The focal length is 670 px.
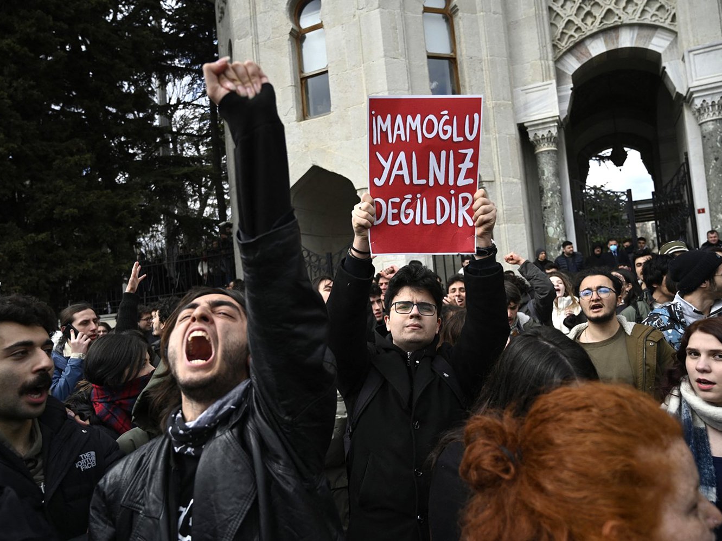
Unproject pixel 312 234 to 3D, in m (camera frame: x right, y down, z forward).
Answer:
(-1.08, -0.80, 14.69)

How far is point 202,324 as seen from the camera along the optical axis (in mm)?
2105

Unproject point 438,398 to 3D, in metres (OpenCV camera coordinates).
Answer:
(0.34, 0.57, 2.95)

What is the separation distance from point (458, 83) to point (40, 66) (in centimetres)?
869

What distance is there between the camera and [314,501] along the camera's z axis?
1.85 meters

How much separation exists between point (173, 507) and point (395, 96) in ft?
7.80

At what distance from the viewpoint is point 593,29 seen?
13.4 metres

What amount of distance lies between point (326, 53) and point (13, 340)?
11384 mm

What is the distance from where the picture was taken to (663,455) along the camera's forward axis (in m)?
1.33

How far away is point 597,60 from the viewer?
13841 millimetres

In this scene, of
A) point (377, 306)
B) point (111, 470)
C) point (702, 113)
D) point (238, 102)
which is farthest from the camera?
point (702, 113)

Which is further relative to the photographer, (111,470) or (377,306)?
(377,306)

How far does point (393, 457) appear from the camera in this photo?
9.26ft

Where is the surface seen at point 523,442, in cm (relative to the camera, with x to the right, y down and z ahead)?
(35, 37, 142)

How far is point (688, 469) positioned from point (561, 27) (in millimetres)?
13743

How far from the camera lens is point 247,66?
1.77m

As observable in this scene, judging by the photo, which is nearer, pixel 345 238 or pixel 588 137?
pixel 345 238

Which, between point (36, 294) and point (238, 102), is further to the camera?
point (36, 294)

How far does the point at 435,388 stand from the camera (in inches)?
117

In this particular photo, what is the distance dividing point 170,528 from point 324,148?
1170 cm

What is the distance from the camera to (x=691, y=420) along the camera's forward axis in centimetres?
285

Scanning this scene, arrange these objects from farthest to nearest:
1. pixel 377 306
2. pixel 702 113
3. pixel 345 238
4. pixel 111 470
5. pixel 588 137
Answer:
pixel 588 137, pixel 345 238, pixel 702 113, pixel 377 306, pixel 111 470

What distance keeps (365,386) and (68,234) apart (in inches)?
486
